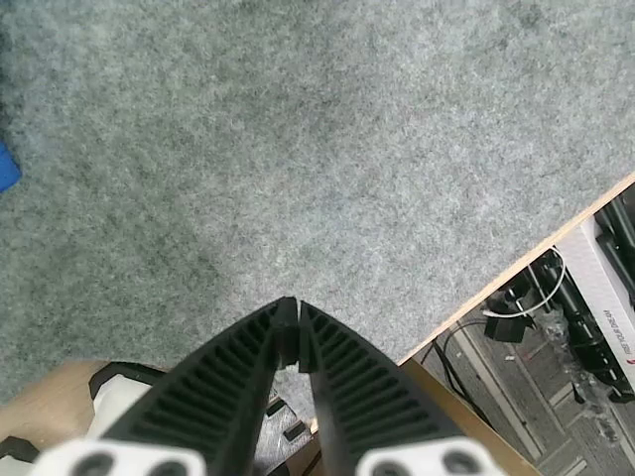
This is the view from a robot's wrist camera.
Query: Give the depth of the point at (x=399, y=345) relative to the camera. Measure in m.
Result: 0.227 m
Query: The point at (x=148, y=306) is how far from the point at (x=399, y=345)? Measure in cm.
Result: 12.1 cm
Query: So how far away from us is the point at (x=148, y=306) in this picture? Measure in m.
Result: 0.194 m
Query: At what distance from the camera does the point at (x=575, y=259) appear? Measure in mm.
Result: 883 mm
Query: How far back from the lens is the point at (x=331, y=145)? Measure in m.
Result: 0.203 m
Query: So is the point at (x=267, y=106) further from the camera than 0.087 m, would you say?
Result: yes
